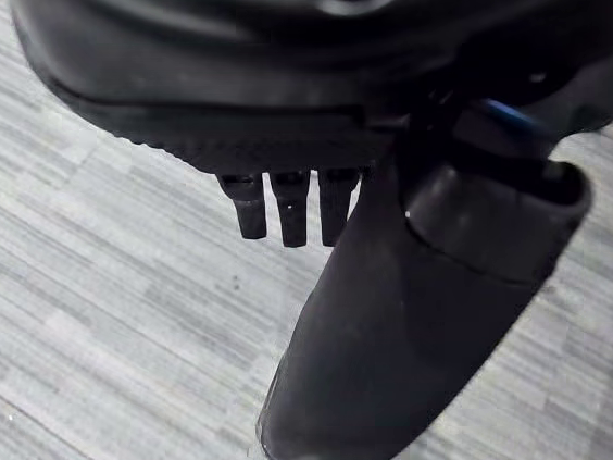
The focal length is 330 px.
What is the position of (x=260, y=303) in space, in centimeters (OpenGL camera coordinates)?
(-8.7, -13.9, -61.5)

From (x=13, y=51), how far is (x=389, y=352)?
1.127m

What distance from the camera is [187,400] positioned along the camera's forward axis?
55.5cm

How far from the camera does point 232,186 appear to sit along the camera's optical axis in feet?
0.375

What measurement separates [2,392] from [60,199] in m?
0.358

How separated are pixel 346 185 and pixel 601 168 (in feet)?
3.036

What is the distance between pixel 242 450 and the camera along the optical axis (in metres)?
0.530

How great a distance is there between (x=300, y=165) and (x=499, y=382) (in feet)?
2.224

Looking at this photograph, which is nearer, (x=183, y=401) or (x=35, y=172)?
(x=183, y=401)

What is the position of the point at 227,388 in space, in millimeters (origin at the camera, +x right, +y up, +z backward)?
(-136, -275, -563)

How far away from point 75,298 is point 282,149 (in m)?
0.701

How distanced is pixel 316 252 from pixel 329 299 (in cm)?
58.1

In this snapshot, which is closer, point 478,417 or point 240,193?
point 240,193

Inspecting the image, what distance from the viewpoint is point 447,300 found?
0.182 ft

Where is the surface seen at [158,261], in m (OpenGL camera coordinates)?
(-0.285, -0.062, -0.645)

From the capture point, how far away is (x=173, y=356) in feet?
1.907

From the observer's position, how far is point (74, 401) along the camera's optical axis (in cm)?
55.1

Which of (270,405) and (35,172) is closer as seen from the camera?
(270,405)

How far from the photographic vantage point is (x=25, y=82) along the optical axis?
30.94 inches

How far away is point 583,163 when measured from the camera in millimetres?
742

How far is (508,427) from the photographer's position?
551mm

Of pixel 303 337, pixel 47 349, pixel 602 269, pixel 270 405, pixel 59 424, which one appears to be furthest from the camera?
pixel 602 269

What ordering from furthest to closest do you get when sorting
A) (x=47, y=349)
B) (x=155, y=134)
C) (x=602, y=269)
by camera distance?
(x=602, y=269) > (x=47, y=349) > (x=155, y=134)
